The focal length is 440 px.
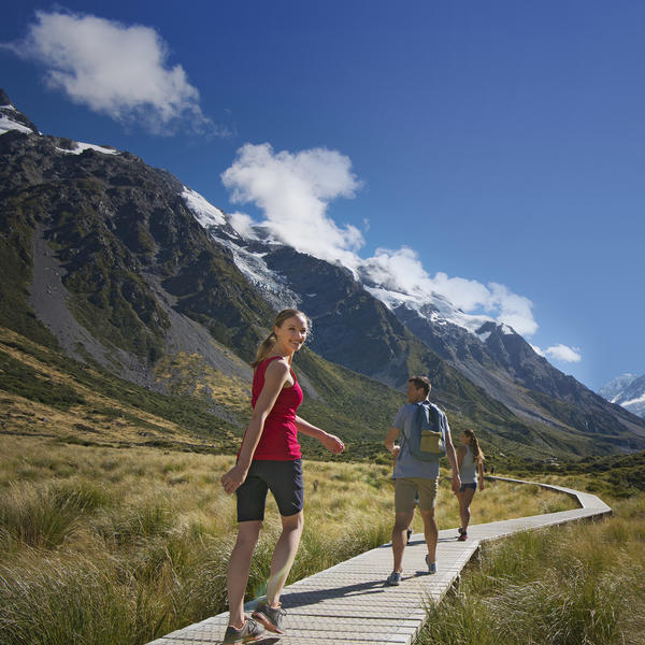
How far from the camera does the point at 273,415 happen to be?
3.11 meters

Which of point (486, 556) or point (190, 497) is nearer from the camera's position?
point (486, 556)

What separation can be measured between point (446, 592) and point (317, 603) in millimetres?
1225

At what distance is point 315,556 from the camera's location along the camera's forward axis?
17.9 ft

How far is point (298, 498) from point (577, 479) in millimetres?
31684

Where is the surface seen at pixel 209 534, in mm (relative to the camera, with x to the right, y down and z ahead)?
(-1374, 2572, 5367)

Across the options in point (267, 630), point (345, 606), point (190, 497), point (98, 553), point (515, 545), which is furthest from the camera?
point (190, 497)

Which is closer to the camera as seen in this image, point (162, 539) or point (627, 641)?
point (627, 641)

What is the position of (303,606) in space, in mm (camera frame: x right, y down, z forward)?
(-150, 2267, 3533)

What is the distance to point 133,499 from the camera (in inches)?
286

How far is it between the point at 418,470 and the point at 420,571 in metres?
1.17

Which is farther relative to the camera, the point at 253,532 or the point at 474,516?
the point at 474,516

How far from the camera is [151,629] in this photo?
3.10 meters

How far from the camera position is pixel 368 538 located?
683 cm

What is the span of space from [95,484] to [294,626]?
5901 mm

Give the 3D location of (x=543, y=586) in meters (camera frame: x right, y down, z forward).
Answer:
(1.73, 2.07, 3.47)

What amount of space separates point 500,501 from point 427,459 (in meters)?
15.4

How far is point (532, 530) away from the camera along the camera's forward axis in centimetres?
658

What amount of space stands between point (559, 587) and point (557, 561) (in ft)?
5.52

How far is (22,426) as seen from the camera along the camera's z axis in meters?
64.2

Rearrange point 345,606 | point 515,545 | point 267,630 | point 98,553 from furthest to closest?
point 515,545 > point 98,553 > point 345,606 > point 267,630

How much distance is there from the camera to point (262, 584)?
4.33 meters

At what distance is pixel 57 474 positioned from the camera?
36.2 feet
